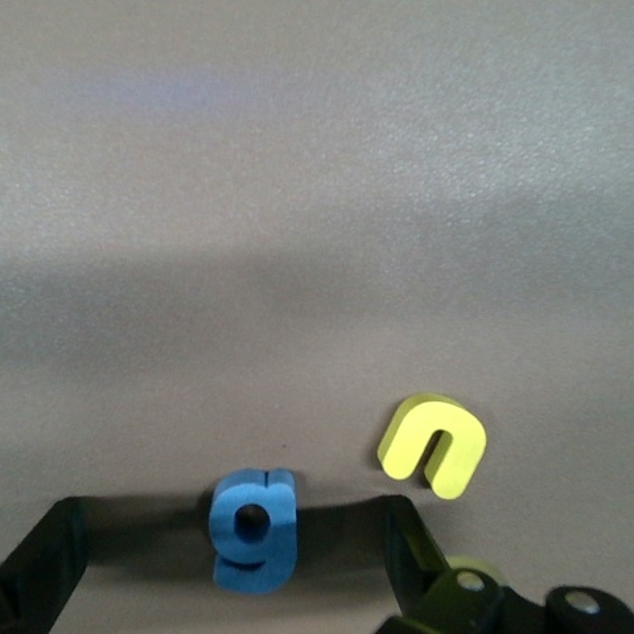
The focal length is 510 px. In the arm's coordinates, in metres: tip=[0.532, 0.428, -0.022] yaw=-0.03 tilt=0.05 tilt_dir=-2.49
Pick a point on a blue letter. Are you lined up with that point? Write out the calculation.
Blue letter: pixel (252, 530)
Spot straight below the gripper: (234, 505)
Gap right in the picture ≈ 0.007 m
Gap up in the picture ≈ 0.005 m (measured parallel to the ground, though from here the point appears below the landing spot)
Picture right, in the arm's axes = (cos(yaw), sin(yaw)) = (cos(-0.03), sin(-0.03)) = (1.000, -0.030)
Picture up, in the arm's axes = (-sin(yaw), cos(yaw)) = (0.030, 1.000)
Move = gap right × picture right + gap up × picture up = 0.007 × (1.000, -0.030) + 0.005 × (0.030, 1.000) = (0.007, 0.005) m
Target = tip + move = (0.532, 0.428) + (0.007, 0.005) = (0.539, 0.433) m
Length of the move = √(0.007² + 0.005²) = 0.009 m
Lined up (within 0.02 m)? 0.009 < 0.02, so yes
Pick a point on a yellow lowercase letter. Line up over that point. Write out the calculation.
Yellow lowercase letter: pixel (458, 457)
Spot straight below the gripper: (234, 505)
Gap right in the picture ≈ 0.061 m
Gap up in the picture ≈ 0.027 m
Picture right, in the arm's axes = (cos(yaw), sin(yaw)) = (cos(-0.03), sin(-0.03)) = (1.000, -0.030)
Picture up, in the arm's axes = (-sin(yaw), cos(yaw)) = (0.030, 1.000)
Move = gap right × picture right + gap up × picture up = 0.061 × (1.000, -0.030) + 0.027 × (0.030, 1.000) = (0.062, 0.025) m
Target = tip + move = (0.532, 0.428) + (0.062, 0.025) = (0.594, 0.453) m
Length of the move = √(0.062² + 0.025²) = 0.067 m
Already lined up (within 0.02 m)? 0.067 ≥ 0.02, so no
